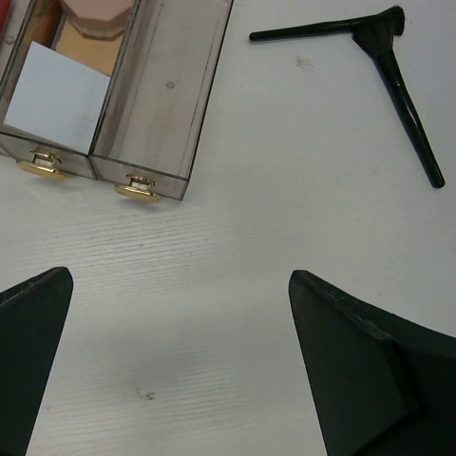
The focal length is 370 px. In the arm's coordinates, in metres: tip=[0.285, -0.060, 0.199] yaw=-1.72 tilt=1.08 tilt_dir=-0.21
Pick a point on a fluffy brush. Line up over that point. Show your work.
Fluffy brush: at (373, 35)
Spot straight below the gripper: (162, 293)
Gap right in the image ≈ 0.213 m
Gap up in the image ≈ 0.267 m
Image right, in the arm's axes = (cos(yaw), sin(yaw)) = (cos(-1.72), sin(-1.72)) = (-0.149, -0.989)
Image up, in the arm's axes = (-sin(yaw), cos(yaw)) = (0.989, -0.149)
Move = gap right × image right + gap up × image up = 0.213 × (-0.149, -0.989) + 0.267 × (0.989, -0.149) = (0.232, -0.250) m
New position = tip + move = (0.285, -0.060) + (0.232, -0.250) = (0.517, -0.310) m
Distance to move = √(0.232² + (-0.250)²) = 0.341 m
Lined up to begin with (within 0.02 m)? 0.341 ≥ 0.02, so no
